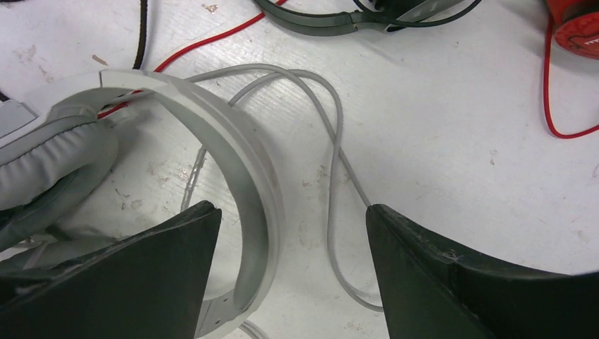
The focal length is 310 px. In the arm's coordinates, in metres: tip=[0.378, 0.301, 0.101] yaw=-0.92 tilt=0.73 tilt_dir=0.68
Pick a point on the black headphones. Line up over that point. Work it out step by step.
Black headphones: pixel (335, 24)
Where the gripper would land: (296, 175)
Error right in the picture ≈ 0.026 m
Error up in the picture ≈ 0.103 m
Picture right, in the arm's axes = (cos(yaw), sin(yaw)) = (cos(-0.92), sin(-0.92)) = (0.606, -0.796)
Picture up, in the arm's axes = (-sin(yaw), cos(yaw)) = (0.796, 0.606)
Move = error right * picture right + error up * picture up = 0.026 * (0.606, -0.796) + 0.103 * (0.796, 0.606) = (0.098, 0.042) m
New position = tip + move = (0.378, 0.301) + (0.098, 0.042) = (0.476, 0.343) m
Distance to move = sqrt(0.098^2 + 0.042^2) = 0.107 m
Already lined up (within 0.02 m)? 0.107 >= 0.02, so no
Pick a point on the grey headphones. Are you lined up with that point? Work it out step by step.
Grey headphones: pixel (58, 145)
Where the gripper would land: (296, 175)
Error right in the picture ≈ -0.127 m
Error up in the picture ≈ 0.029 m
Picture right, in the arm's axes = (cos(yaw), sin(yaw)) = (cos(-0.92), sin(-0.92)) = (0.606, -0.796)
Picture up, in the arm's axes = (-sin(yaw), cos(yaw)) = (0.796, 0.606)
Move = error right * picture right + error up * picture up = -0.127 * (0.606, -0.796) + 0.029 * (0.796, 0.606) = (-0.054, 0.119) m
New position = tip + move = (0.378, 0.301) + (-0.054, 0.119) = (0.324, 0.420) m
Distance to move = sqrt((-0.054)^2 + 0.119^2) = 0.131 m
Lined up (within 0.02 m)? 0.131 >= 0.02, so no
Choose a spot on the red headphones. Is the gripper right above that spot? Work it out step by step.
Red headphones: pixel (580, 35)
Where the gripper would land: (296, 175)
Error right in the picture ≈ 0.169 m
Error up in the picture ≈ 0.091 m
Picture right, in the arm's axes = (cos(yaw), sin(yaw)) = (cos(-0.92), sin(-0.92)) = (0.606, -0.796)
Picture up, in the arm's axes = (-sin(yaw), cos(yaw)) = (0.796, 0.606)
Move = error right * picture right + error up * picture up = 0.169 * (0.606, -0.796) + 0.091 * (0.796, 0.606) = (0.175, -0.079) m
New position = tip + move = (0.378, 0.301) + (0.175, -0.079) = (0.553, 0.222) m
Distance to move = sqrt(0.175^2 + (-0.079)^2) = 0.192 m
Lined up (within 0.02 m)? 0.192 >= 0.02, so no
